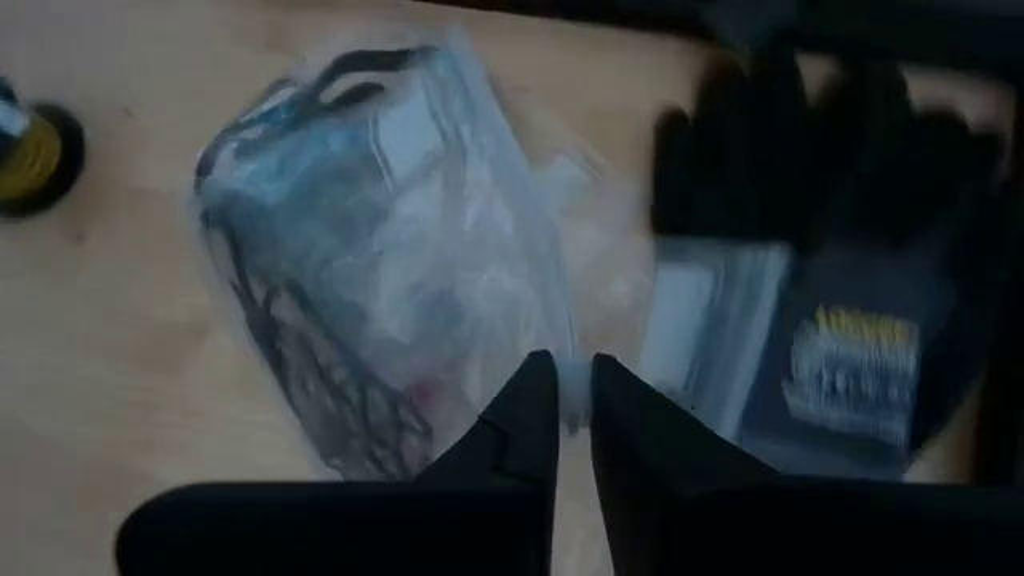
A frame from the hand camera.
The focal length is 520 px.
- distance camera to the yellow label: 18 cm
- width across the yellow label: 4 cm
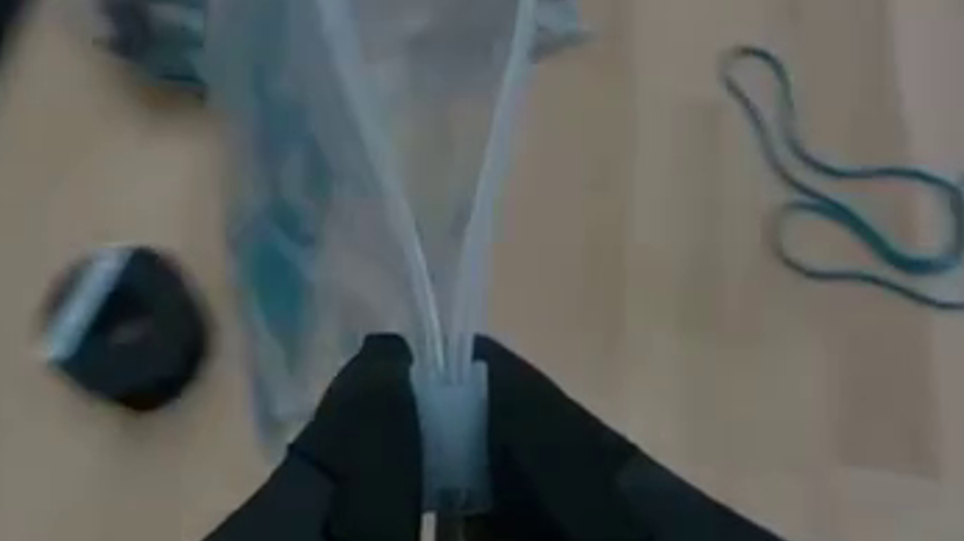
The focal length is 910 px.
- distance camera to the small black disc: 39 cm
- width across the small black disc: 7 cm
